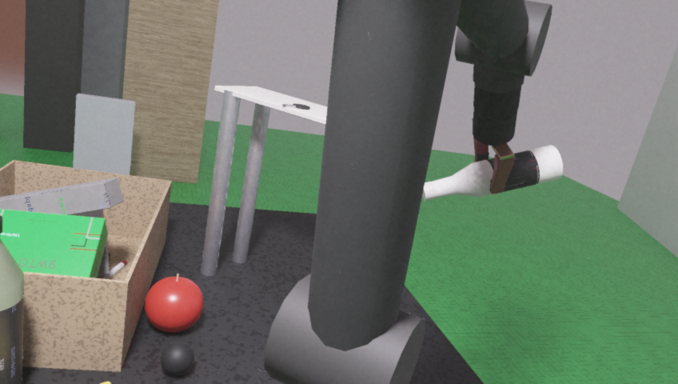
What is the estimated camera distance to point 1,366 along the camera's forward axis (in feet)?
1.709

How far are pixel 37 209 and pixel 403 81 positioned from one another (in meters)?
0.630

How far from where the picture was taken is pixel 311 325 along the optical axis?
40.2cm

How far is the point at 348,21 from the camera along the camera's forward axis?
29.6 cm

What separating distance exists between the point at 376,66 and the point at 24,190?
32.97 inches

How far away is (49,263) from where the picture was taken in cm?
62.5

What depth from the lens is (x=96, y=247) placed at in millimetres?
650

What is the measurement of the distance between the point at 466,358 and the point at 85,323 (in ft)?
5.397

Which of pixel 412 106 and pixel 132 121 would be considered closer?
pixel 412 106

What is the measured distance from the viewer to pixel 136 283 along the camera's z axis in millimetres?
667

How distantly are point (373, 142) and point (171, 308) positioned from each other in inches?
19.03

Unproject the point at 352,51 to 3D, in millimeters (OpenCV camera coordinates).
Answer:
(8, -79, 299)

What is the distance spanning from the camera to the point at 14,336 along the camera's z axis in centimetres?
52.6

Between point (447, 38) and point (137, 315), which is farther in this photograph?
point (137, 315)

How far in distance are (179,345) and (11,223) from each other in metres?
0.253

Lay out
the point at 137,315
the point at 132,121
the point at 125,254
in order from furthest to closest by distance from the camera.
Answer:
the point at 132,121
the point at 125,254
the point at 137,315

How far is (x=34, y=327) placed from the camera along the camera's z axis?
0.597 metres

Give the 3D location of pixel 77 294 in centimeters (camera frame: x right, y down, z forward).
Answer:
(-29.3, 11.5, 59.3)

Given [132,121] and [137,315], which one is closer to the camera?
[137,315]

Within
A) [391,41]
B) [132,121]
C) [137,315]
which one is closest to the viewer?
[391,41]

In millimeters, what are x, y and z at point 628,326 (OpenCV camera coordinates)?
(1380, 639, 2519)

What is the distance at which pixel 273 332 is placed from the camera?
409mm

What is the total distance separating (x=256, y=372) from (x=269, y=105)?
0.370 m
